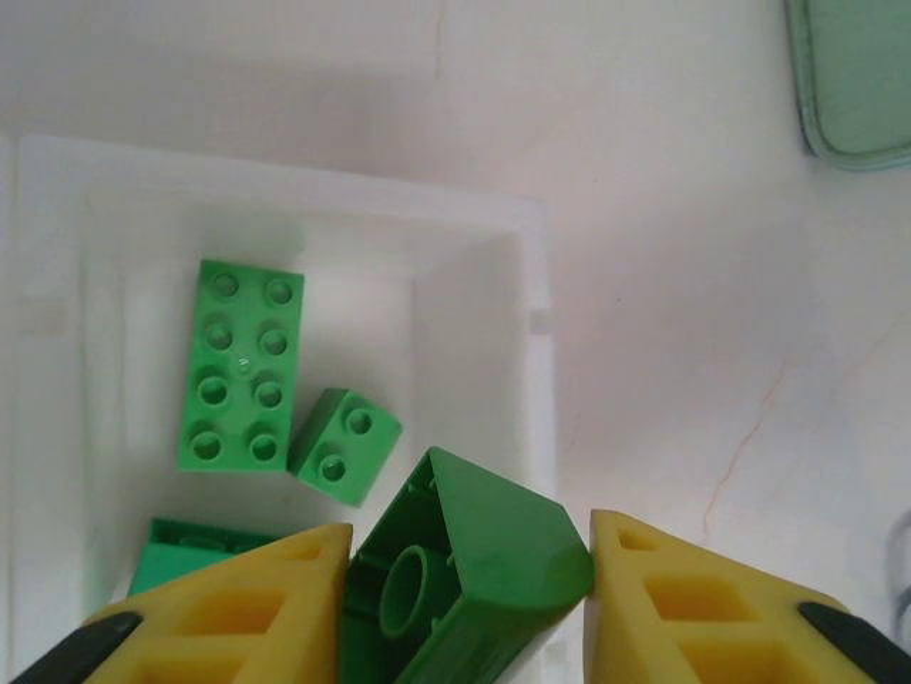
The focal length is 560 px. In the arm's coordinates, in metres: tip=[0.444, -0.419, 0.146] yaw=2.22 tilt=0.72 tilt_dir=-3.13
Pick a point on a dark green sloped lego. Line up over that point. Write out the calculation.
Dark green sloped lego: pixel (491, 563)
Going straight down, the gripper lands at: (465, 549)
Error right in the picture ~ -0.008 m, ignoring height (the point only appears right of the landing spot because of the viewpoint)
Error up in the picture ~ 0.003 m
Picture right, in the arm's axes = (cos(yaw), sin(yaw)) = (cos(2.22), sin(2.22)) = (-0.605, 0.797)
Picture up, in the arm's axes = (-sin(yaw), cos(yaw)) = (-0.797, -0.605)
Move = error right * picture right + error up * picture up = -0.008 * (-0.605, 0.797) + 0.003 * (-0.797, -0.605) = (0.002, -0.008) m
Target = tip + move = (0.444, -0.419) + (0.002, -0.008) = (0.446, -0.427) m
Distance to move = sqrt(0.002**2 + (-0.008)**2) = 0.008 m
Lined up already (within 0.02 m)? 0.008 < 0.02, so yes
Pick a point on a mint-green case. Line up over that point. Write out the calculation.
Mint-green case: pixel (854, 73)
Going straight down, the gripper lands at: (465, 549)
Error right in the picture ~ 0.288 m
Error up in the picture ~ 0.202 m
Picture right, in the arm's axes = (cos(yaw), sin(yaw)) = (cos(2.22), sin(2.22)) = (-0.605, 0.797)
Picture up, in the arm's axes = (-sin(yaw), cos(yaw)) = (-0.797, -0.605)
Move = error right * picture right + error up * picture up = 0.288 * (-0.605, 0.797) + 0.202 * (-0.797, -0.605) = (-0.335, 0.107) m
Target = tip + move = (0.444, -0.419) + (-0.335, 0.107) = (0.109, -0.312) m
Distance to move = sqrt((-0.335)**2 + 0.107**2) = 0.352 m
Lined up already (within 0.02 m)? 0.352 >= 0.02, so no
